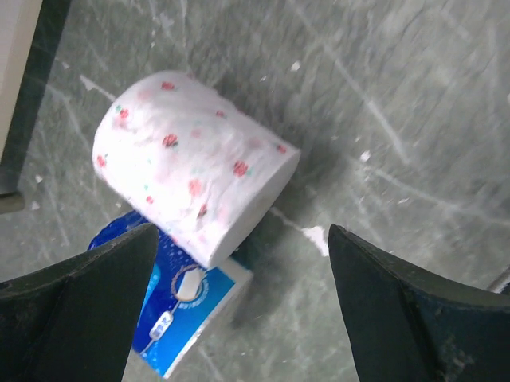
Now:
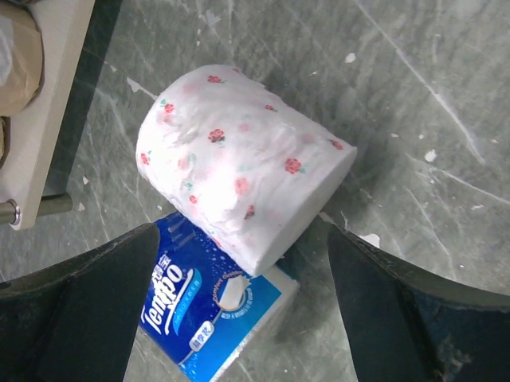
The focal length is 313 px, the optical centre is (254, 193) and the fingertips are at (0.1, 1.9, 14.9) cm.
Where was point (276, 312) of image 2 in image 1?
[230, 300]
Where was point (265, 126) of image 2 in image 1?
[216, 132]
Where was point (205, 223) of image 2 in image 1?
[161, 221]
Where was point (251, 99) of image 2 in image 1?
[202, 106]
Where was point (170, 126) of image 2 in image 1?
[126, 131]
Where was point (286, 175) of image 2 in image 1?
[234, 177]
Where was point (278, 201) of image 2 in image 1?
[228, 201]
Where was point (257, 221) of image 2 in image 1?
[209, 219]
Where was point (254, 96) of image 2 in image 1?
[206, 103]
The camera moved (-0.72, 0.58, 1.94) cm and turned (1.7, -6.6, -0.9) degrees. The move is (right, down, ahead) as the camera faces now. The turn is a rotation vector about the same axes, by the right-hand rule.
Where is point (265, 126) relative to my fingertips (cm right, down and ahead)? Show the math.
Match in image 1: (216, 132)
Lens distortion: small
Without the rotation = (216, 132) rotated by (-1.7, 6.6, 0.9) degrees = (253, 142)
Shift in y = 142 - 126 = 16 px
Pixels from centre = 142 - 193 = -51 px
Depth = (focal length * move down - pixels from centre * move ahead) / shift = (313 * 0.58 - (-51) * 1.94) / 16 = (181.54 - (-98.94)) / 16 = 280.48 / 16 = 17.5 cm
Right of the camera = (x - centre x) * depth / focal length = (265 - 254) * 17.5 / 313 = 0.6 cm
Down from the camera = (y - centre y) * depth / focal length = (126 - 193) * 17.5 / 313 = -3.7 cm
From the fingertips = (right, down, depth) - fingertips = (0.6, -3.7, 17.5) - (0.1, 1.9, 14.9) = (0.5, -5.6, 2.6) cm
Between the fingers? no
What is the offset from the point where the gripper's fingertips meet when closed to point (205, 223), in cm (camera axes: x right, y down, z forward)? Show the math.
Match in image 1: (161, 221)
Lens distortion: small
Without the rotation = (161, 221) rotated by (-1.7, 6.6, 0.9) degrees = (198, 228)
Shift in x = 198 - 205 = -7 px, too small to triangulate
Estimated depth ≈ 19.6 cm
Right of the camera = (x - centre x) * depth / focal length = (205 - 254) * 19.6 / 313 = -3.1 cm
Down from the camera = (y - centre y) * depth / focal length = (223 - 193) * 19.6 / 313 = 1.9 cm
From the fingertips = (right, down, depth) - fingertips = (-3.1, 1.9, 19.6) - (0.1, 1.9, 14.9) = (-3.2, 0.0, 4.7) cm
Between the fingers? no
